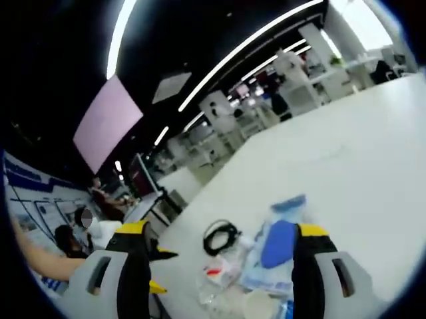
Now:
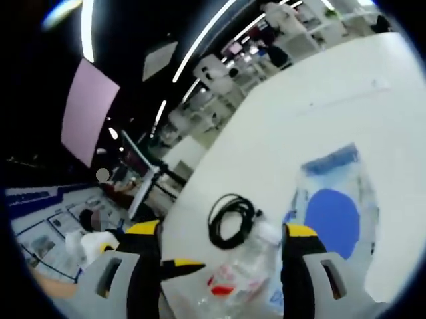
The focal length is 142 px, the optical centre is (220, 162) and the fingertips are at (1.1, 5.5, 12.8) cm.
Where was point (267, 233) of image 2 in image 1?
[245, 242]
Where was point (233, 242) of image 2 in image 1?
[221, 250]
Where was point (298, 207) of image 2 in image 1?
[264, 230]
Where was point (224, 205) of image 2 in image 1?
[217, 227]
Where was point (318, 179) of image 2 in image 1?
[279, 215]
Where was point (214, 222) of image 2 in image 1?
[208, 238]
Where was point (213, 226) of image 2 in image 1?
[207, 241]
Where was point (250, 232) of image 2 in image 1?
[233, 244]
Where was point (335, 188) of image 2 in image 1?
[289, 221]
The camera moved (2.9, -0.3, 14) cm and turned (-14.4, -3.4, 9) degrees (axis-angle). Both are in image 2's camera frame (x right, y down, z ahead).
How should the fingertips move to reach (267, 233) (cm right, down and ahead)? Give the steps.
Same point in image 1: (245, 242)
Lens distortion: too large to triangulate
Depth by eye ≈ 16.5 cm
Right of the camera ≈ 6.4 cm
Down from the camera ≈ 9.5 cm
Offset = (right, down, depth) − fingertips = (6.4, 9.5, 16.5) − (1.1, 5.5, 12.8) = (5.3, 4.0, 3.7) cm
Would the fingertips close on that exact spot? no
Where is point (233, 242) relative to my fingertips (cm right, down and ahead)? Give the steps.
Same point in image 1: (221, 250)
Lens distortion: too large to triangulate
Depth by eye ≈ 20.8 cm
Right of the camera ≈ 2.3 cm
Down from the camera ≈ 13.5 cm
Offset = (right, down, depth) − fingertips = (2.3, 13.5, 20.8) − (1.1, 5.5, 12.8) = (1.2, 8.0, 8.0) cm
Would the fingertips close on that exact spot? no
